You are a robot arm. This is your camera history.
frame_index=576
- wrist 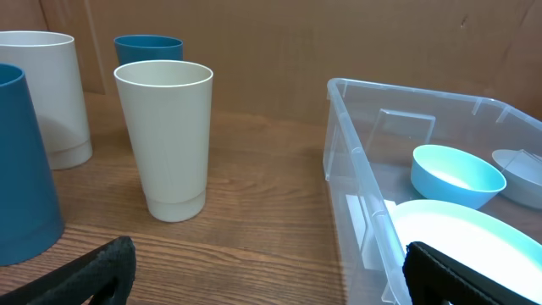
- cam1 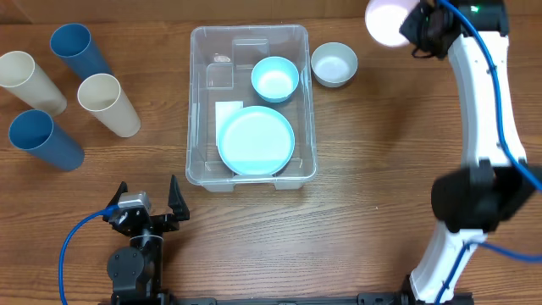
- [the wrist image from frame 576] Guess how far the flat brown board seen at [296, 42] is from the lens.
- Depth: 53.4 cm.
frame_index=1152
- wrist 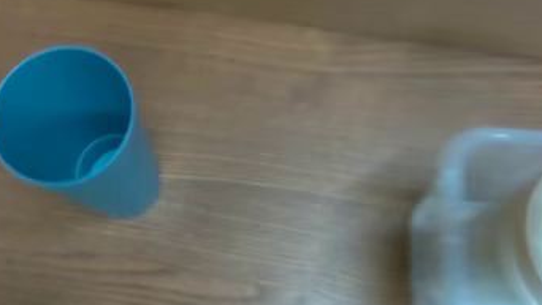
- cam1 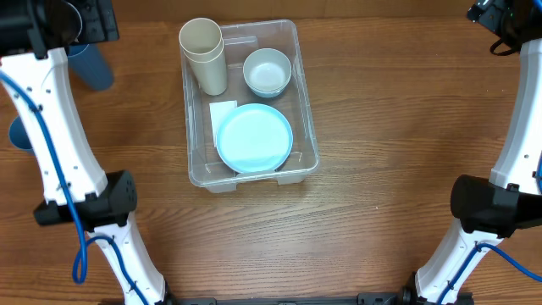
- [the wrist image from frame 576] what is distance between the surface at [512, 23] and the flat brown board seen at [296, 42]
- ~38.4 cm
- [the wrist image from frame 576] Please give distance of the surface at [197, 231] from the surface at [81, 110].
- Around 23.6 cm.
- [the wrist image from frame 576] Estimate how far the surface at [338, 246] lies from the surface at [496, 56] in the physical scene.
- Somewhere around 49.2 cm.
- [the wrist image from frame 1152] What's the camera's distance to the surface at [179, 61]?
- It's about 49.8 cm away.
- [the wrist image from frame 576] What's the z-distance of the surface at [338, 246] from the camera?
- The depth is 31.6 cm.
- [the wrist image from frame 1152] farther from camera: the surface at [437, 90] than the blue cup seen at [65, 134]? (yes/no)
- Yes.
